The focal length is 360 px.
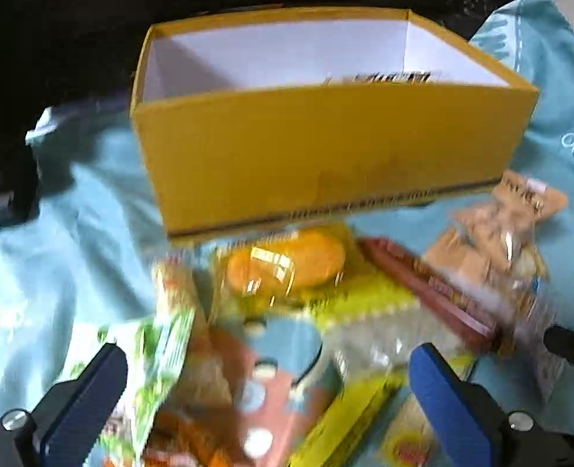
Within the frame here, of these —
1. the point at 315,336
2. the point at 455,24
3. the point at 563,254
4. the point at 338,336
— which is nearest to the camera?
the point at 338,336

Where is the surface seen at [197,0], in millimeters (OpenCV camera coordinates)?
(-107, -292, 373)

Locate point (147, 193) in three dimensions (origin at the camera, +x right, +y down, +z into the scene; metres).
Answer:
(-0.124, -0.036, 0.305)

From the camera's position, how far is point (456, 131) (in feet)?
0.830

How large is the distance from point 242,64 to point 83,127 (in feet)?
0.693

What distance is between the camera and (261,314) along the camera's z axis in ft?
0.762

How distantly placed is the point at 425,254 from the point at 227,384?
0.167 metres

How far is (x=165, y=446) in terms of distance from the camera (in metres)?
0.151

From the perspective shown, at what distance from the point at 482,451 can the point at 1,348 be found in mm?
290

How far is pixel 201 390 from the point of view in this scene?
0.179 metres

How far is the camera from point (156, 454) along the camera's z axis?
5.84 inches

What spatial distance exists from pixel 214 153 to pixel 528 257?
0.244 metres

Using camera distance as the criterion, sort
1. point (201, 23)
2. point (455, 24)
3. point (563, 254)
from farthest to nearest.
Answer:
point (455, 24) > point (201, 23) > point (563, 254)

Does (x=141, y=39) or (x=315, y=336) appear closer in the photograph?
(x=315, y=336)

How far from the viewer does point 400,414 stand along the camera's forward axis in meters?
0.173

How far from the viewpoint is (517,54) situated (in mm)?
366

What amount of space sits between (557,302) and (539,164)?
214 mm

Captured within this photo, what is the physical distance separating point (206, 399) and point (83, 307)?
11.9 centimetres

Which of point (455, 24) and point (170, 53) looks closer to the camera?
point (170, 53)

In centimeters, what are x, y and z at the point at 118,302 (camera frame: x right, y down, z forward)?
(-11.7, 4.8, 23.0)

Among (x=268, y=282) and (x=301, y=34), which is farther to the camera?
(x=301, y=34)

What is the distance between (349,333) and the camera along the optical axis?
0.638ft

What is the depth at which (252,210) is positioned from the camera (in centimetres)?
26.3
